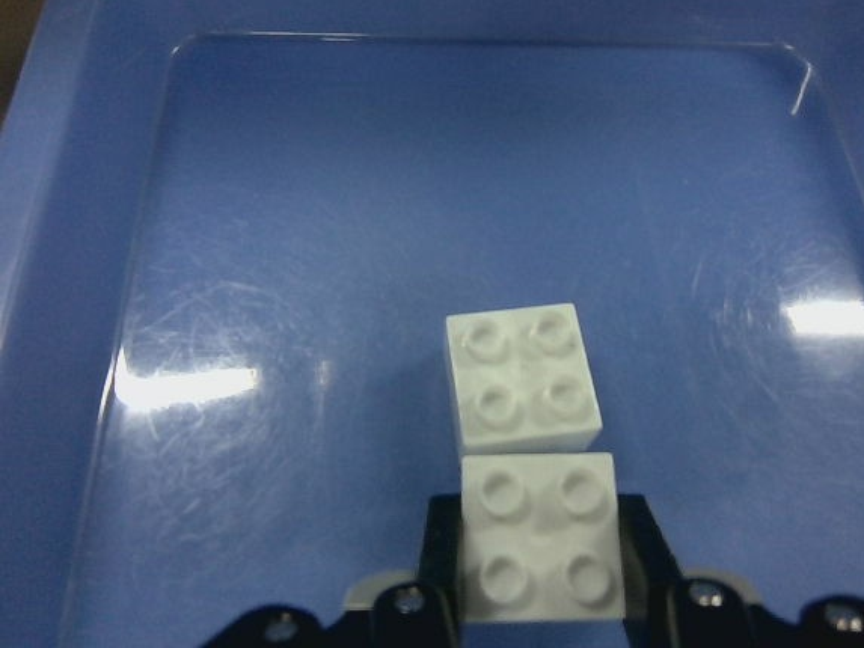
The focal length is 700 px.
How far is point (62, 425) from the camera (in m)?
0.161
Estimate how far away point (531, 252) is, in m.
0.203
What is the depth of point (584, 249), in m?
0.205
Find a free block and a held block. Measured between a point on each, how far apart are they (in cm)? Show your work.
Free block: pixel (523, 398), depth ≈ 16.0 cm
Held block: pixel (540, 534), depth ≈ 14.0 cm
Difference across the image ≈ 2.4 cm
Depth difference = 16.0 − 14.0 = 2.0 cm
Straight-line distance = √(difference across the image² + depth difference²) = √(2.4² + 2.0²) = 3.1 cm
